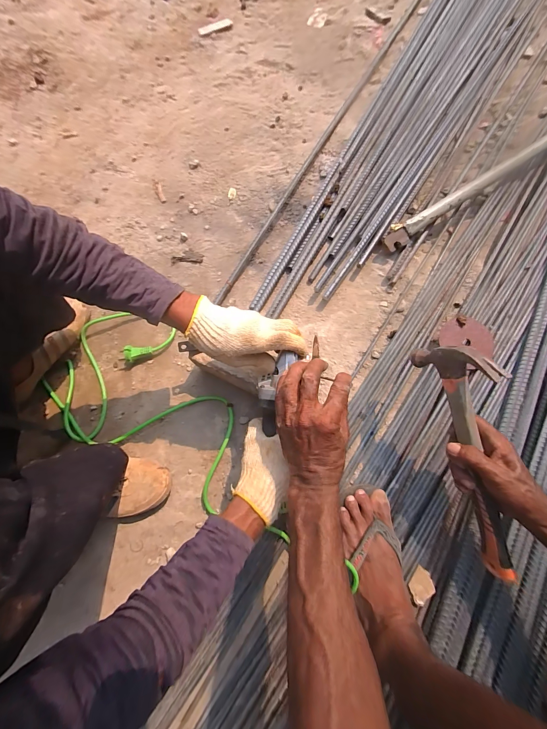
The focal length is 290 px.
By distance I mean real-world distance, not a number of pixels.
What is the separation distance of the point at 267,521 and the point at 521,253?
763mm

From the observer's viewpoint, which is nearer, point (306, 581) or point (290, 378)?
point (306, 581)

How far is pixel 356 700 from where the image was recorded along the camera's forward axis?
205mm

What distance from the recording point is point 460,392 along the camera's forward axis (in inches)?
15.69

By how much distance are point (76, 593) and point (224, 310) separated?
1.743 feet

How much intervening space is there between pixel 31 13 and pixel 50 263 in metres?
1.167

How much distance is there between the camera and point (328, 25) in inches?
31.38

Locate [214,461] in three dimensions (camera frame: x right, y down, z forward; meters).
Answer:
(-0.106, 0.175, 0.513)

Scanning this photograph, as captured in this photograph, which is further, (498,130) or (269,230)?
(498,130)

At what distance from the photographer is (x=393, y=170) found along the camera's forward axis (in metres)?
0.680

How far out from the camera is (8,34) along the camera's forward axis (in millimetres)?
814

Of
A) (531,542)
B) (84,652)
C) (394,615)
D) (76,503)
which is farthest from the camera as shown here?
(531,542)

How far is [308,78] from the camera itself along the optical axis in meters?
0.767

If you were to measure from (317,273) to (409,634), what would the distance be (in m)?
0.600

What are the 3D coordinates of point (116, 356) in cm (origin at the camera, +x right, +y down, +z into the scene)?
(-32.8, -1.6, 59.6)

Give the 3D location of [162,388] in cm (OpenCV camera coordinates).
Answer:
(-21.9, 4.7, 56.1)

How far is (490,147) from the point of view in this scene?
75.3 centimetres

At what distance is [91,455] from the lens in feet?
1.465

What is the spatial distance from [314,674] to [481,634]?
41.0cm

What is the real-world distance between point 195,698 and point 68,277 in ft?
2.094

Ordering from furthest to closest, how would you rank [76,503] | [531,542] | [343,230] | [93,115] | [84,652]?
1. [93,115]
2. [343,230]
3. [531,542]
4. [76,503]
5. [84,652]

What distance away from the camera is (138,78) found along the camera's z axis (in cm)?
78.0
